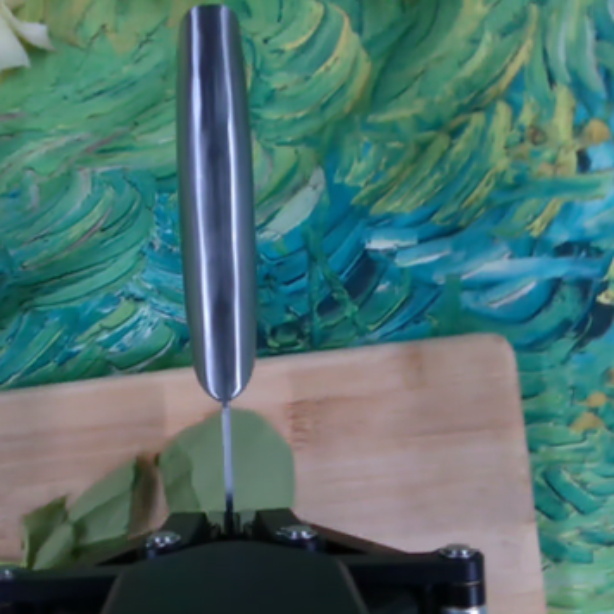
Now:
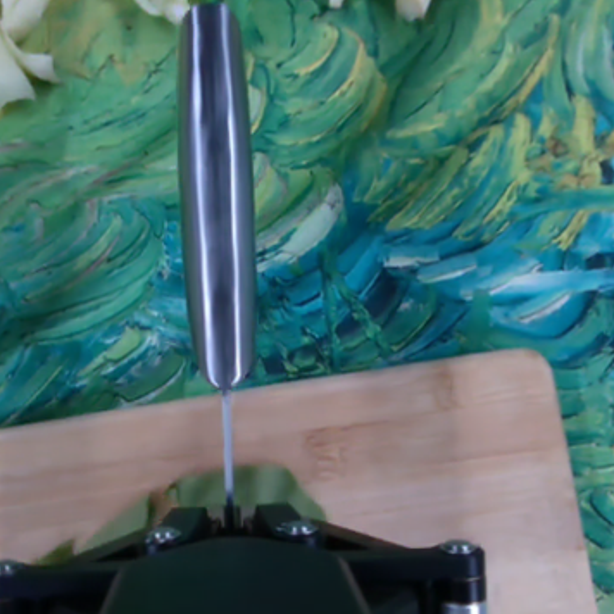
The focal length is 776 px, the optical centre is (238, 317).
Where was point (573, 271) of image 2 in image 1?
[541, 258]
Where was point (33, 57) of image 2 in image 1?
[29, 26]
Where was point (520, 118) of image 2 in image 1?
[501, 105]
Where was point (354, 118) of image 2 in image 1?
[338, 96]
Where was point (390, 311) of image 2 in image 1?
[368, 292]
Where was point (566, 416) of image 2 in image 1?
[526, 397]
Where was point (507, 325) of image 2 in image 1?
[477, 309]
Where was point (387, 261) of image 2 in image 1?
[368, 243]
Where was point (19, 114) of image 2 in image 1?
[16, 81]
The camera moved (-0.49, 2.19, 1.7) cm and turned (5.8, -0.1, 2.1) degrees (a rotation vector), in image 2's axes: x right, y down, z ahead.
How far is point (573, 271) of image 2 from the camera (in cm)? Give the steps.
Same point in image 1: (541, 258)
Lens distortion: small
With the camera's turn undone = (541, 258) rotated by (-5.8, 0.1, -2.1) degrees = (541, 326)
Shift in y = 326 - 271 = 55 px
Pixels from centre = 326 - 317 = 9 px
Depth = (focal length · move down - pixels from centre · move ahead) / shift = (776 · 2.19 - 9 · 1.7) / 55 = (1699.44 - 15.3) / 55 = 1684.14 / 55 = 30.6 cm
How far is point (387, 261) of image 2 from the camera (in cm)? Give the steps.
Same point in image 1: (368, 243)
Lens distortion: small
With the camera's turn undone = (368, 243) rotated by (-5.8, 0.1, -2.1) degrees = (367, 317)
Shift in y = 317 - 261 = 56 px
Pixels from centre = 317 - 317 = 0 px
Depth = (focal length · move down - pixels from centre · move ahead) / shift = (776 · 2.19 - 0 · 1.7) / 56 = (1699.44 - 0) / 56 = 1699.44 / 56 = 30.3 cm
